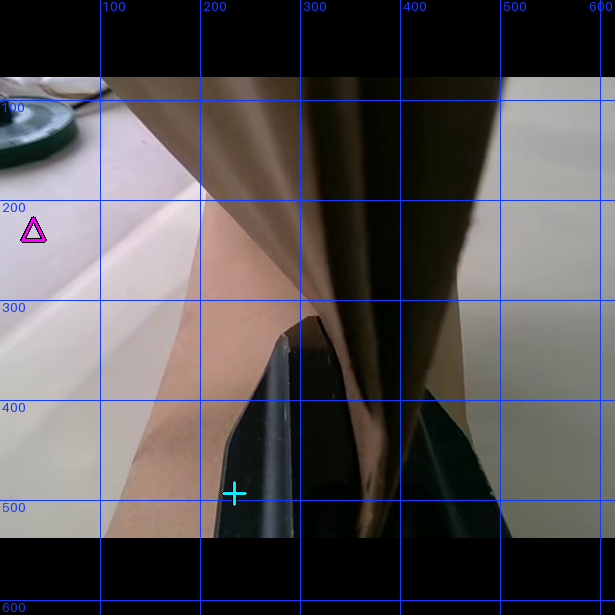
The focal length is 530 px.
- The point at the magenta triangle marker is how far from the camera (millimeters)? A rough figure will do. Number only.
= 299
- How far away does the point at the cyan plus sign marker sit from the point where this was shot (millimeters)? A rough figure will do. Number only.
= 61
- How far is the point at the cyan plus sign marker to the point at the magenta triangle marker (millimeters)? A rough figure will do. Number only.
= 290
